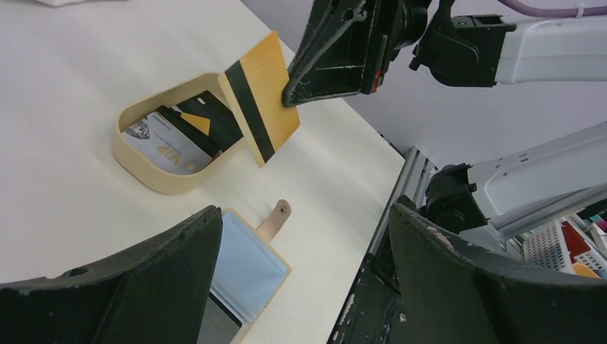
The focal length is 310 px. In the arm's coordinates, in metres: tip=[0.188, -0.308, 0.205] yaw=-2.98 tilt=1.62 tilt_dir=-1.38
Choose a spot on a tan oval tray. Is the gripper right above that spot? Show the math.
Tan oval tray: pixel (154, 180)
Spot straight below the gripper: (191, 322)
Offset right in the image ≈ -0.073 m
Offset up in the image ≈ 0.112 m
Image right, in the arm's axes = (cos(yaw), sin(yaw)) = (cos(-2.98), sin(-2.98)) = (-0.987, -0.161)
Image up, in the arm's axes = (-sin(yaw), cos(yaw)) = (0.161, -0.987)
Move = offset right × image right + offset up × image up = -0.073 × (-0.987, -0.161) + 0.112 × (0.161, -0.987) = (0.090, -0.099) m
Goal = tip + move = (0.188, -0.308) + (0.090, -0.099) = (0.278, -0.407) m
Distance to move = √(0.090² + (-0.099)²) = 0.134 m
Lined up (within 0.02 m)? 0.134 ≥ 0.02, so no
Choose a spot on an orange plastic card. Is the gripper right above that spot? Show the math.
Orange plastic card: pixel (260, 97)
Spot straight below the gripper: (191, 322)
Offset right in the image ≈ -0.028 m (as if seen from straight overhead; perspective puts the point's pixel right of the landing spot)
Offset up in the image ≈ 0.090 m
Image right, in the arm's axes = (cos(yaw), sin(yaw)) = (cos(-2.98), sin(-2.98)) = (-0.987, -0.161)
Image up, in the arm's axes = (-sin(yaw), cos(yaw)) = (0.161, -0.987)
Move = offset right × image right + offset up × image up = -0.028 × (-0.987, -0.161) + 0.090 × (0.161, -0.987) = (0.042, -0.084) m
Goal = tip + move = (0.188, -0.308) + (0.042, -0.084) = (0.230, -0.392) m
Distance to move = √(0.042² + (-0.084)²) = 0.094 m
Lined up (within 0.02 m)? 0.094 ≥ 0.02, so no
